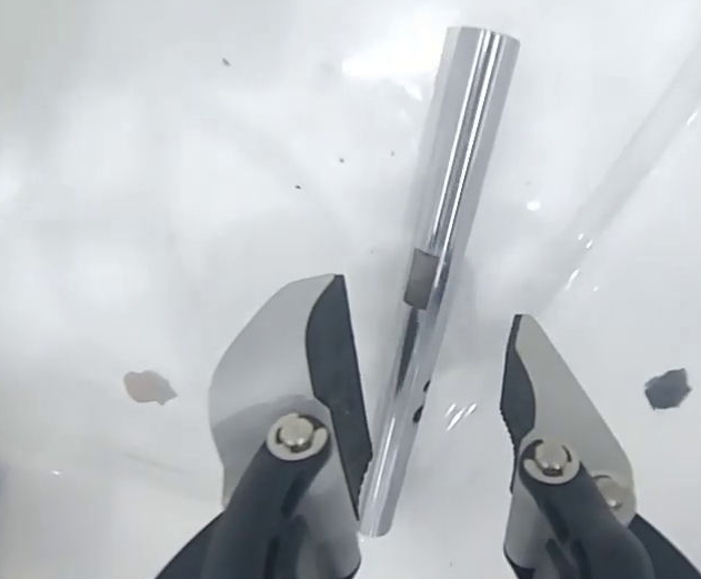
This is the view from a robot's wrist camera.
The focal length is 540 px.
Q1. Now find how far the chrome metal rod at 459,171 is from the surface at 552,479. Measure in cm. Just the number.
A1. 8.3

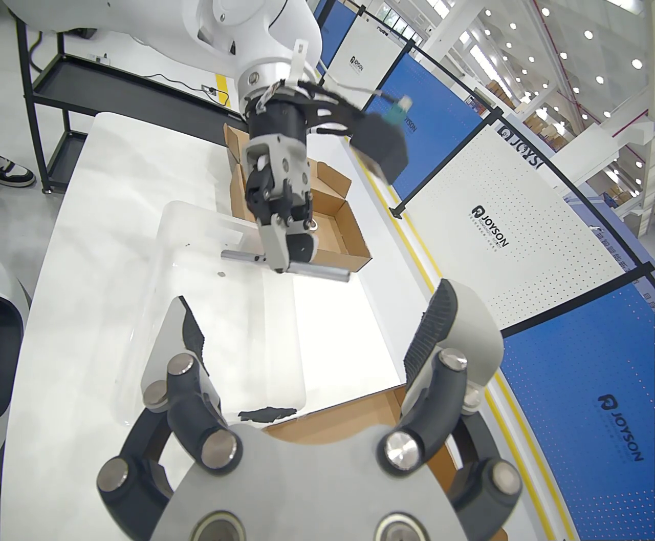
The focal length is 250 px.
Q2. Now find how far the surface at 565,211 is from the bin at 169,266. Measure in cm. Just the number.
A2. 212.5

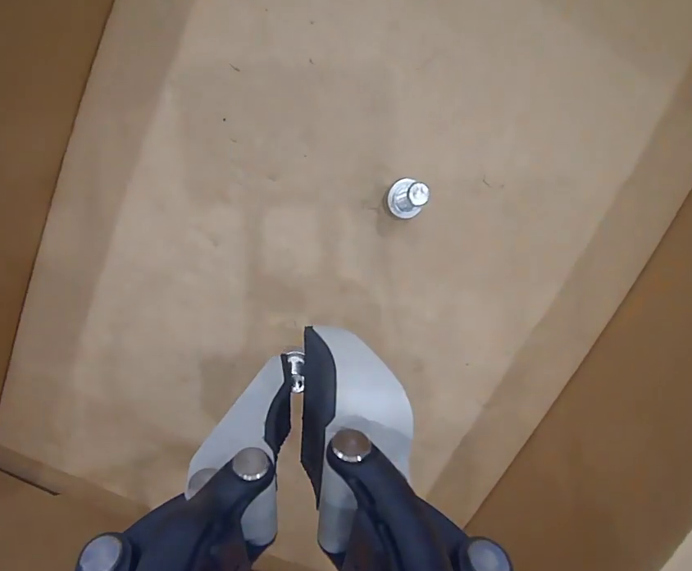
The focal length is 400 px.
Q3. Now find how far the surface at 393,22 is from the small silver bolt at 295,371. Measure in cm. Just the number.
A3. 11.5

